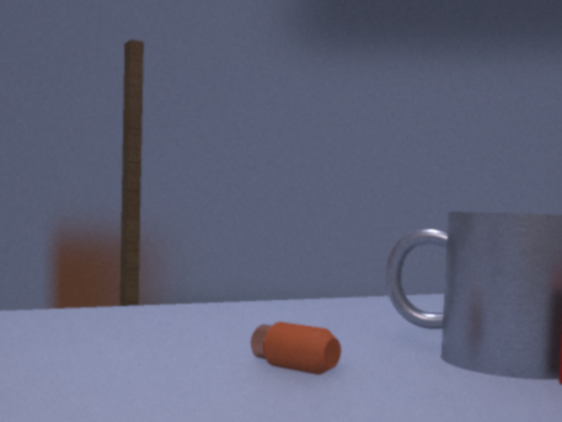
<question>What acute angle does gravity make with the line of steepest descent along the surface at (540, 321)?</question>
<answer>0°.</answer>
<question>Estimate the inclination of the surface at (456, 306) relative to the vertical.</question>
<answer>0°.</answer>
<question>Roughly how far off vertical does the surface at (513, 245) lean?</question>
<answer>0°.</answer>
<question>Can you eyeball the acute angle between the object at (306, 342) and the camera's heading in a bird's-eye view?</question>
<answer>51°.</answer>
